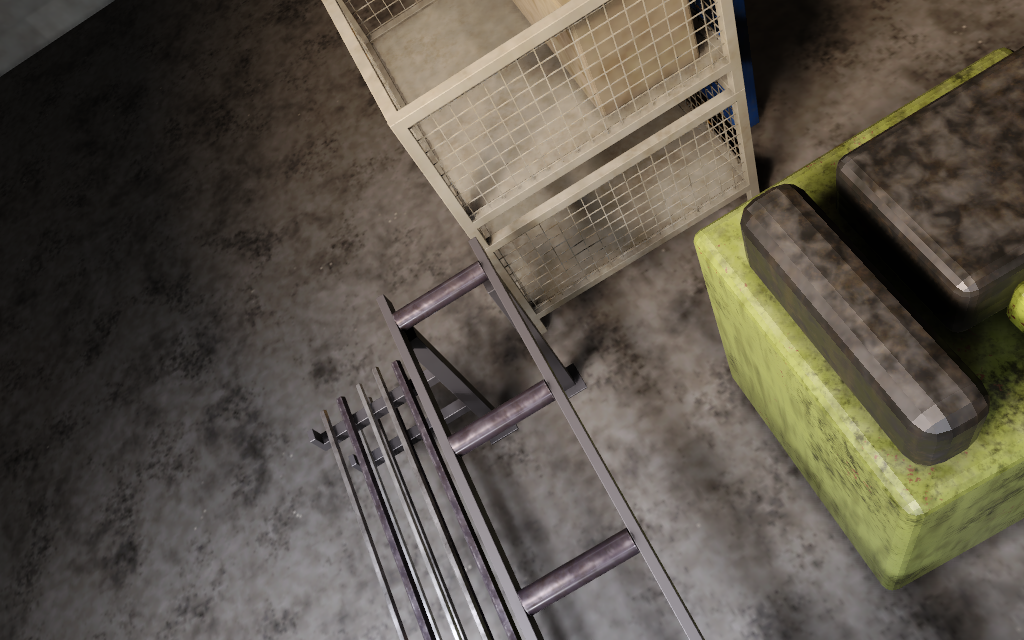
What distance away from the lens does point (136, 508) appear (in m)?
3.27

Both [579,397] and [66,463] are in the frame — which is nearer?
[579,397]

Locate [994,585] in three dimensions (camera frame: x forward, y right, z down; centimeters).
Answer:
(218.7, 128.7, 70.8)

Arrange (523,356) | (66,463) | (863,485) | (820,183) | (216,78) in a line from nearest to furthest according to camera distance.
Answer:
(863,485), (820,183), (523,356), (66,463), (216,78)

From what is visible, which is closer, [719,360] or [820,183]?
[820,183]

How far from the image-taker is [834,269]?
153.0 centimetres

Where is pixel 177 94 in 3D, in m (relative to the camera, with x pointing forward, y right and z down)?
(4.439, -1.810, -1.220)

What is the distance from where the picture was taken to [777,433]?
2445 mm

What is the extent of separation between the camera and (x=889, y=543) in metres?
1.83

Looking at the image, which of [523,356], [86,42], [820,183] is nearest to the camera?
[820,183]

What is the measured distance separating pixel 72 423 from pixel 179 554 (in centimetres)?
94.1

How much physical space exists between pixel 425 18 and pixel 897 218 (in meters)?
1.87

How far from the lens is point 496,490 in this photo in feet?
9.15

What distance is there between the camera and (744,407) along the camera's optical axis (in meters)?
2.63

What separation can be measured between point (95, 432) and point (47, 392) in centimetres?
41.8

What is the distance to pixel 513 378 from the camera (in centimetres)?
296.0

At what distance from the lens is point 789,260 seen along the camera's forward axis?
1.58m

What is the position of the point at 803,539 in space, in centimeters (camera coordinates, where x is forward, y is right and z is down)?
(239.6, 85.2, 64.1)

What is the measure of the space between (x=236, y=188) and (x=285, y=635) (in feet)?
6.95

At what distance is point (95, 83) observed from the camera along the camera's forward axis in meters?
4.76

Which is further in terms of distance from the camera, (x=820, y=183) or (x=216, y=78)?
(x=216, y=78)

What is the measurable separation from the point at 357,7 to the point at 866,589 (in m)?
3.56

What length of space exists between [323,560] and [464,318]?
101.4cm
